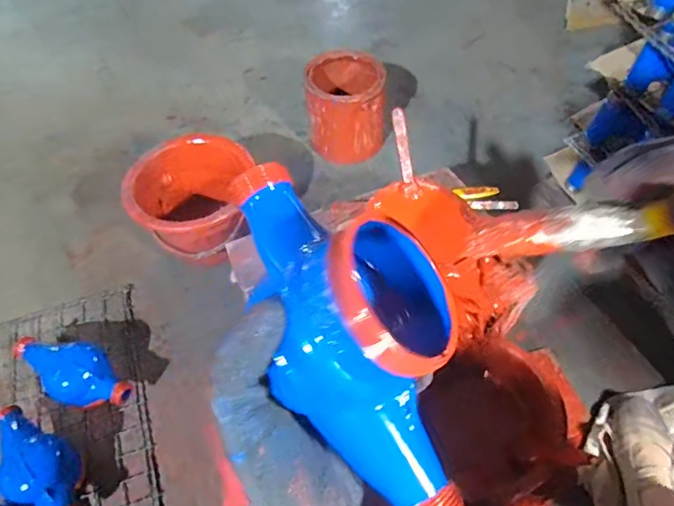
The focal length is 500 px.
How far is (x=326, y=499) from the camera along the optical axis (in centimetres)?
23.3

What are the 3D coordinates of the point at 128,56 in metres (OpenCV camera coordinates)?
(-0.580, -0.550, 1.459)

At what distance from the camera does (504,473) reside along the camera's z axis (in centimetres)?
69.3

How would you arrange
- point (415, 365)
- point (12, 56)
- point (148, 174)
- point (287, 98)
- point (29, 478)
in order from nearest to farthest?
point (415, 365) < point (29, 478) < point (148, 174) < point (287, 98) < point (12, 56)

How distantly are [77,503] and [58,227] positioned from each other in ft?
1.88

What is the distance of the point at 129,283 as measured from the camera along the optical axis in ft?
3.26

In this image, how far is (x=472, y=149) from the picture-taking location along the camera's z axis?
3.722ft

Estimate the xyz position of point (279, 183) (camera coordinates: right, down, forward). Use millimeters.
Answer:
(-29, -36, 266)

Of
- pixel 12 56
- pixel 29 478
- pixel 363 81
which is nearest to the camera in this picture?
pixel 29 478

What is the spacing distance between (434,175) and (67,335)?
0.70m

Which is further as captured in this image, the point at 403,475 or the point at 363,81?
the point at 363,81

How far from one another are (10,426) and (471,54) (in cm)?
124.9

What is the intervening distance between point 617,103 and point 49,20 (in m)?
1.51

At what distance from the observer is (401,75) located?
4.099 feet

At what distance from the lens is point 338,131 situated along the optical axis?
3.408ft

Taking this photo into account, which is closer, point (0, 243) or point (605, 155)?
point (605, 155)

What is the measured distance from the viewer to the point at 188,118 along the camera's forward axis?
125.3cm

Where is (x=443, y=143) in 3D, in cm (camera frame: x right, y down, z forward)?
(25.1, -25.9, 116.8)

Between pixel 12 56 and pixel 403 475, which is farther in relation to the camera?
pixel 12 56

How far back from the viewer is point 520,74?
49.82 inches

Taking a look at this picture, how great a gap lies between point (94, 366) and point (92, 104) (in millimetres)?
876

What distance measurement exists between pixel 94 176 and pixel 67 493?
69.2cm

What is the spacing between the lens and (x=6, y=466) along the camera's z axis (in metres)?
0.73
